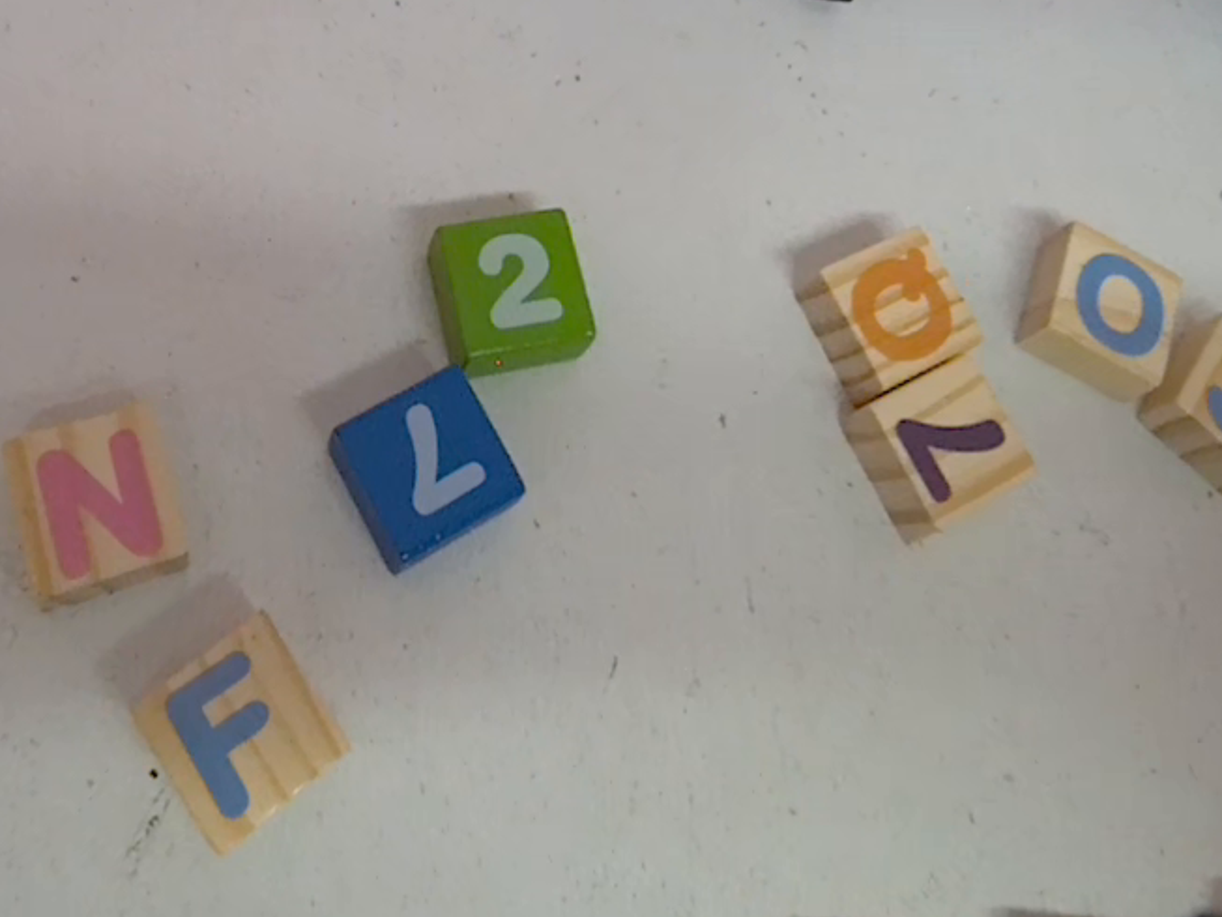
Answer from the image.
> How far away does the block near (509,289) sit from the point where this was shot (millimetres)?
It's about 268 millimetres away.
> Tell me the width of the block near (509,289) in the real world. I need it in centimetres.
Probably around 3.2 centimetres.
